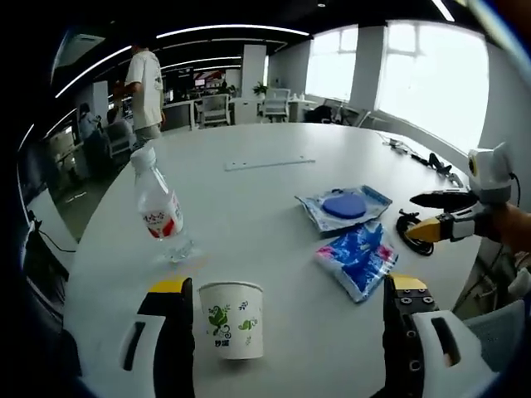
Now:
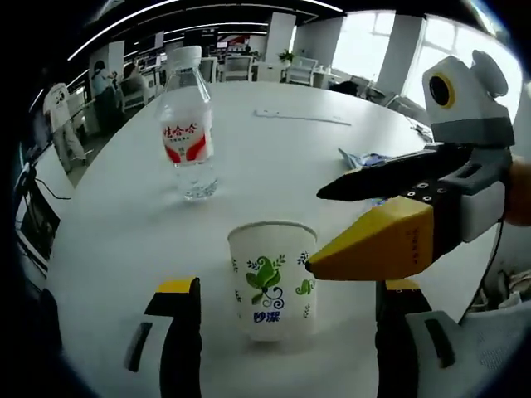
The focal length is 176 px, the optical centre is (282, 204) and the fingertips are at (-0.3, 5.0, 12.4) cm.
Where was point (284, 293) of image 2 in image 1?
[230, 329]
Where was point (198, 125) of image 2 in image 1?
[165, 213]
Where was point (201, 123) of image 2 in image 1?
[166, 212]
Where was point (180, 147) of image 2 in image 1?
[157, 228]
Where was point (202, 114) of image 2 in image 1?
[166, 205]
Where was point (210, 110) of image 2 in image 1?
[172, 197]
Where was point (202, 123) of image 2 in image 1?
[167, 211]
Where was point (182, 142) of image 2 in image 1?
[158, 224]
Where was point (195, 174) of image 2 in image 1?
[171, 241]
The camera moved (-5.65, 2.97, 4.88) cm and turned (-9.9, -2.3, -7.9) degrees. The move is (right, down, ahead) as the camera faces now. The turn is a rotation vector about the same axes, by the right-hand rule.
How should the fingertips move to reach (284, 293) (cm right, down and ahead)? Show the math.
Match in image 1: (230, 329)
Lens distortion: too large to triangulate
Depth by eye ≈ 9.7 cm
Right of the camera ≈ 0.1 cm
Down from the camera ≈ 5.4 cm
From the fingertips = (right, down, depth) - fingertips = (0.1, 5.4, 9.7) - (-0.3, 5.0, 12.4) = (0.4, 0.4, -2.7) cm
Between the fingers? maybe
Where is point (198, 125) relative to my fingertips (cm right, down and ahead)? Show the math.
Match in image 1: (165, 213)
Lens distortion: too large to triangulate
Depth by eye ≈ 13.2 cm
Right of the camera ≈ -7.5 cm
Down from the camera ≈ -7.0 cm
From the fingertips = (right, down, depth) - fingertips = (-7.5, -7.0, 13.2) - (-0.3, 5.0, 12.4) = (-7.2, -12.0, 0.8) cm
Between the fingers? no
